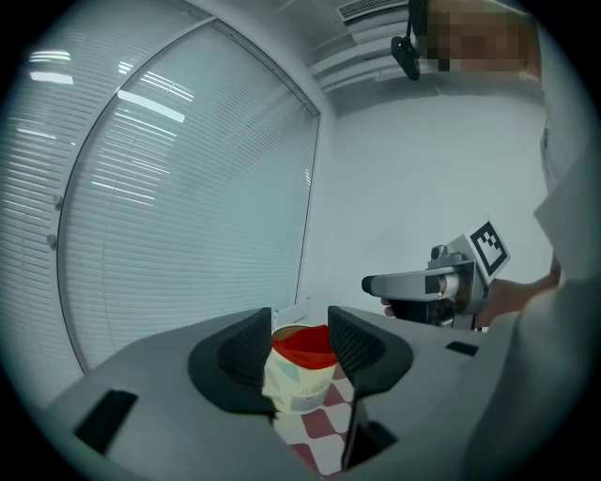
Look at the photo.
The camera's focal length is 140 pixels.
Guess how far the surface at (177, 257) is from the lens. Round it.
It's 16 inches away.

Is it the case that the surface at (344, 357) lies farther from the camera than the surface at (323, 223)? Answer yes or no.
no

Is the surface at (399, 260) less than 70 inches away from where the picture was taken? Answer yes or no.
yes

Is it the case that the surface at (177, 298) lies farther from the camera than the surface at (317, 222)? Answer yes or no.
no

